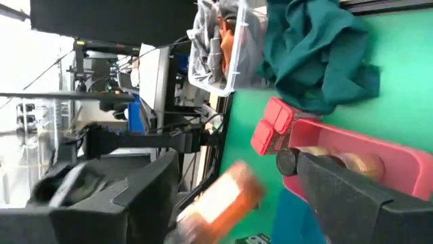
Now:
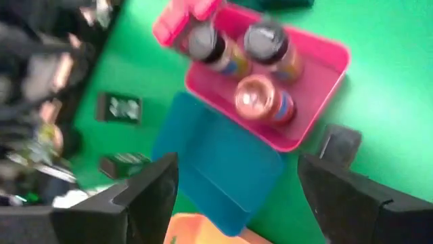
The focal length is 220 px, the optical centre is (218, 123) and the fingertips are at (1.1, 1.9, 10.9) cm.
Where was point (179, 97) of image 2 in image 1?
[284, 193]
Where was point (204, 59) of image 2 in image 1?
[290, 174]
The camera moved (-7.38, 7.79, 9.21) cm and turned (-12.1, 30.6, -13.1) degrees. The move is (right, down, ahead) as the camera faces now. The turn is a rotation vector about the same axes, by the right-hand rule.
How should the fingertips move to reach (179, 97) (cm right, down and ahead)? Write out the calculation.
Match in image 1: (284, 193)
Lens distortion: small
With the camera's turn undone = (284, 193) rotated by (12.1, -30.6, 13.1) degrees = (152, 143)
Shift in y = 143 − 97 = 46 px
Pixels from centre = 143 − 123 = 20 px
Depth = (focal length × move down − pixels from centre × move ahead) / shift = (220 × 7.79 − 20 × 9.21) / 46 = (1713.8 − 184.2) / 46 = 1529.6 / 46 = 33.3 cm
Right of the camera = (x − centre x) × depth / focal length = (179 − 218) × 33.3 / 220 = -5.9 cm
Down from the camera = (y − centre y) × depth / focal length = (97 − 123) × 33.3 / 220 = -3.9 cm
Offset = (right, down, depth) − fingertips = (-5.9, -3.9, 33.3) − (1.1, 1.9, 10.9) = (-7.0, -5.8, 22.4) cm
If I closed now, would that point be between the fingertips? no
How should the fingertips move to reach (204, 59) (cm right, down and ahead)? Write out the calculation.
Match in image 1: (290, 174)
Lens distortion: small
With the camera's turn undone = (290, 174) rotated by (12.1, -30.6, 13.1) degrees = (162, 126)
Shift in y = 126 − 59 = 67 px
Pixels from centre = 126 − 123 = 3 px
Depth = (focal length × move down − pixels from centre × move ahead) / shift = (220 × 7.79 − 3 × 9.21) / 67 = (1713.8 − 27.63) / 67 = 1686.17 / 67 = 25.2 cm
Right of the camera = (x − centre x) × depth / focal length = (204 − 218) × 25.2 / 220 = -1.6 cm
Down from the camera = (y − centre y) × depth / focal length = (59 − 123) × 25.2 / 220 = -7.3 cm
Offset = (right, down, depth) − fingertips = (-1.6, -7.3, 25.2) − (1.1, 1.9, 10.9) = (-2.7, -9.2, 14.3) cm
If I closed now, would that point be between the fingertips? no
